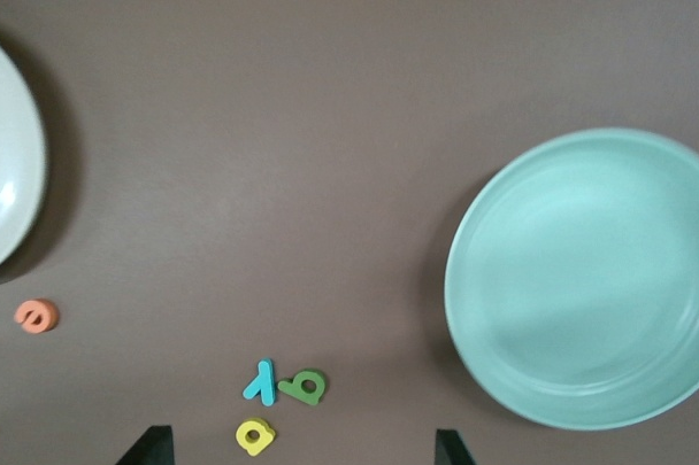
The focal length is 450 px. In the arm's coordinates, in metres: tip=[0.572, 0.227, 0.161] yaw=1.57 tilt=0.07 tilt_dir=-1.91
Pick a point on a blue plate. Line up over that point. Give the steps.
Blue plate: at (573, 281)
Spot straight below the gripper: (336, 337)
Gap right in the picture ≈ 0.167 m
Gap up in the picture ≈ 0.041 m
Picture right, in the arm's axes = (cos(yaw), sin(yaw)) = (cos(1.57), sin(1.57)) = (0.001, 1.000)
Picture up, in the arm's axes = (-sin(yaw), cos(yaw)) = (-1.000, 0.001)
Move = gap right × picture right + gap up × picture up = 0.167 × (0.001, 1.000) + 0.041 × (-1.000, 0.001) = (-0.041, 0.167) m
Goal = tip + move = (0.572, 0.227) + (-0.041, 0.167) = (0.531, 0.394) m
Distance to move = √((-0.041)² + 0.167²) = 0.172 m
Already lined up (within 0.02 m)? 0.172 ≥ 0.02, so no
